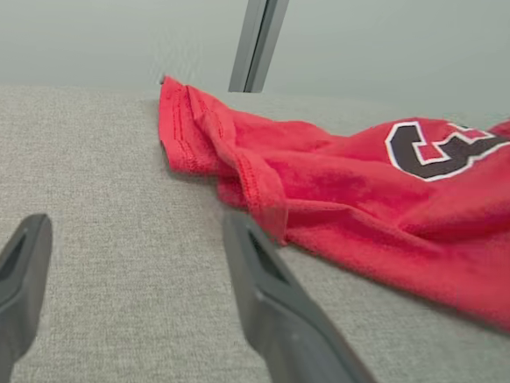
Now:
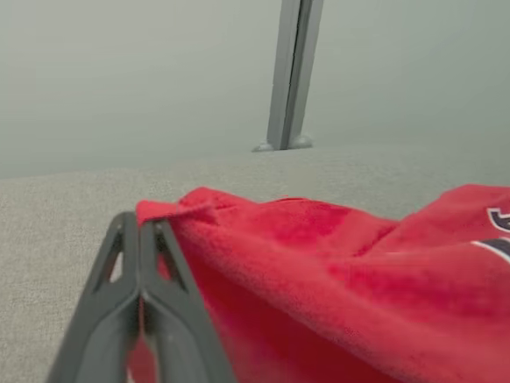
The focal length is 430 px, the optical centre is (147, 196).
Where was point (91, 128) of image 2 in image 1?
[49, 52]
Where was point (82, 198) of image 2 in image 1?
[19, 106]
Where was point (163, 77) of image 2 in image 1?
[130, 8]
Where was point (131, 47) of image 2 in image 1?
out of view
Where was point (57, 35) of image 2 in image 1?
out of view
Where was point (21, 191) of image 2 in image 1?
out of view
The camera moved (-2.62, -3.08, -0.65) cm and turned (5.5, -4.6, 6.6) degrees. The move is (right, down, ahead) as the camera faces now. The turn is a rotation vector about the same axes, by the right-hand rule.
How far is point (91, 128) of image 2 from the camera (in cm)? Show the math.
Same point in image 1: (49, 52)
Lens distortion: small
Corrected for the turn = (49, 52) rotated by (-5.5, 4.6, -6.6) degrees = (74, 108)
Shift in y = 108 - 128 = -20 px
Pixels from centre = 108 - 196 = -88 px
Depth = (focal length × move down - pixels from centre × move ahead) / shift = (430 × (-3.08) - (-88) × (-0.65)) / (-20) = (-1324.4 - 57.2) / (-20) = -1381.6 / (-20) = 69.1 cm
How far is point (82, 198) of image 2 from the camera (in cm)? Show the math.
Same point in image 1: (19, 106)
Lens distortion: small
Corrected for the turn = (19, 106) rotated by (-5.5, 4.6, -6.6) degrees = (50, 162)
Shift in y = 162 - 198 = -36 px
Pixels from centre = 162 - 196 = -34 px
Depth = (focal length × move down - pixels from centre × move ahead) / shift = (430 × (-3.08) - (-34) × (-0.65)) / (-36) = (-1324.4 - 22.1) / (-36) = -1346.5 / (-36) = 37.4 cm
